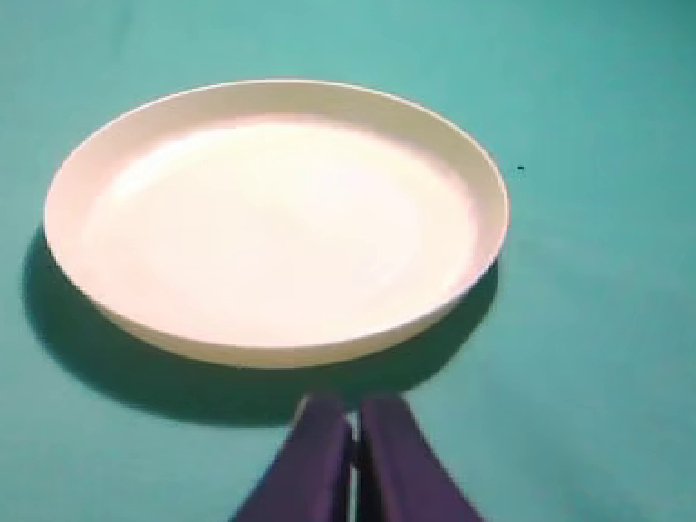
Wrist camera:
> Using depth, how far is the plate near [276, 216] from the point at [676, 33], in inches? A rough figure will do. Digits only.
11
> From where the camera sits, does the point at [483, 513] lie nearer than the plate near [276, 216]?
Yes.
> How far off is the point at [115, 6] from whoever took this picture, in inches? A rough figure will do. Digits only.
21
